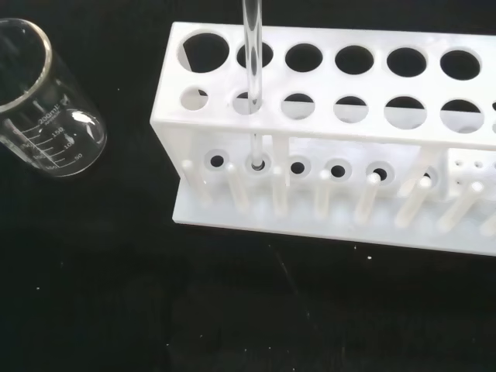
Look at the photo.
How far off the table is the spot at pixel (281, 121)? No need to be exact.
approx. 9 centimetres
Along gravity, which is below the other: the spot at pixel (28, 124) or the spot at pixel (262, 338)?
the spot at pixel (262, 338)
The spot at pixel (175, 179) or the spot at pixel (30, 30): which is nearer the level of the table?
the spot at pixel (175, 179)
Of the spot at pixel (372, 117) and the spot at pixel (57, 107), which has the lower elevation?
the spot at pixel (57, 107)
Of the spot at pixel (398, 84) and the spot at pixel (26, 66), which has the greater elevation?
the spot at pixel (398, 84)
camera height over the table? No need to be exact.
approx. 31 centimetres
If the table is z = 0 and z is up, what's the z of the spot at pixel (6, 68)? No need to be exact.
approx. 6 centimetres
